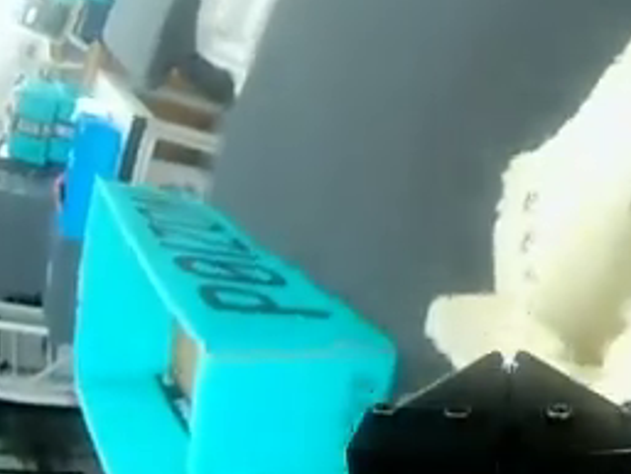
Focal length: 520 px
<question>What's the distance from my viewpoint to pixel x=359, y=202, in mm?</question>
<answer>430</answer>
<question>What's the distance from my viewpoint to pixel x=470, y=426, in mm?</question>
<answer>82</answer>
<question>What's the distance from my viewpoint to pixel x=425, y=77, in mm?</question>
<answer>386</answer>
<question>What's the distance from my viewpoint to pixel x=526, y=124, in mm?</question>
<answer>307</answer>
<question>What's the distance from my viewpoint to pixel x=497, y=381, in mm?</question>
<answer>97</answer>
